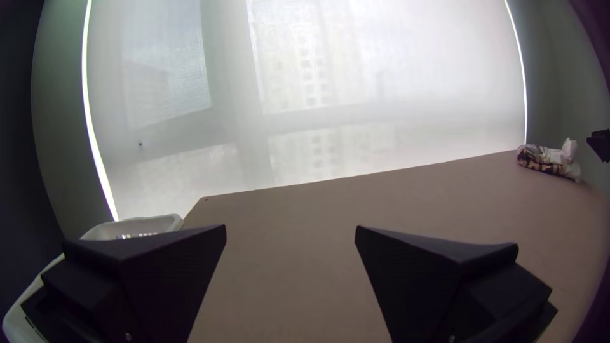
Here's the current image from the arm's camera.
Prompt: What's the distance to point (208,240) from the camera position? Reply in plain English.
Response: That's 8.5 centimetres.

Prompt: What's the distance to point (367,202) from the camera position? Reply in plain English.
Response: That's 40.4 centimetres.

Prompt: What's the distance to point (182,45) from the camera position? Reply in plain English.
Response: That's 46.1 centimetres.

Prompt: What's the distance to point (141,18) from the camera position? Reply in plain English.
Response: That's 41.0 centimetres.

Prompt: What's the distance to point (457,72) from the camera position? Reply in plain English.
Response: That's 52.6 centimetres.

